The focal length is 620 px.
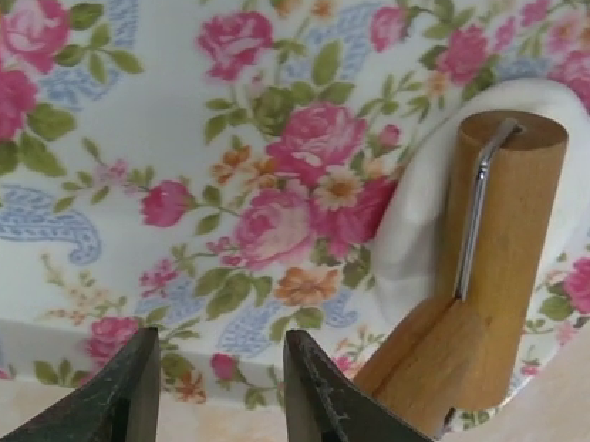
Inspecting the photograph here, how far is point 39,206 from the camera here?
0.165 metres

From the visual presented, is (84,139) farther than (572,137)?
No

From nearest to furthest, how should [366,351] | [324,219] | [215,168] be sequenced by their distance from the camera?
1. [215,168]
2. [324,219]
3. [366,351]

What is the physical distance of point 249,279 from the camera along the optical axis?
0.209 m

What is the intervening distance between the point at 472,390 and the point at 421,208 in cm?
6.9

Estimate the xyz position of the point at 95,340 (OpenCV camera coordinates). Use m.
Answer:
(-0.066, 0.040, 0.198)

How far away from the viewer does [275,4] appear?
160mm

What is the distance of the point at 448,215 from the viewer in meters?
0.203

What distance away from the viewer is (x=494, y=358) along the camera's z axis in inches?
8.56

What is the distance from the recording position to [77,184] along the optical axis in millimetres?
165

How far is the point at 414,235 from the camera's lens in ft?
0.682

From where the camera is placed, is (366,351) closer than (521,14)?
No

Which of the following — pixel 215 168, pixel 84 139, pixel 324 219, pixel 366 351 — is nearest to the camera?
pixel 84 139

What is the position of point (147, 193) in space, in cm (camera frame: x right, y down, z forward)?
(-4.3, -0.8, 17.5)

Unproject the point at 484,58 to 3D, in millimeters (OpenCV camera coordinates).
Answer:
(57, -49, 196)

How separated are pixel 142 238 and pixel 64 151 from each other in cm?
3.7

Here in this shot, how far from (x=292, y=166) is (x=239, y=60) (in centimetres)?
3.9

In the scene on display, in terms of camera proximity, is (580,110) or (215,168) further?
(580,110)

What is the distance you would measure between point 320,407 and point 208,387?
0.021 meters

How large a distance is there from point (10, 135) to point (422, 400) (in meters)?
0.135

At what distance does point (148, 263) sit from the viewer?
18.9 cm

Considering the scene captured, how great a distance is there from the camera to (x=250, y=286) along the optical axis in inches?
8.31

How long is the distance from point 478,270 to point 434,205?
0.025 metres
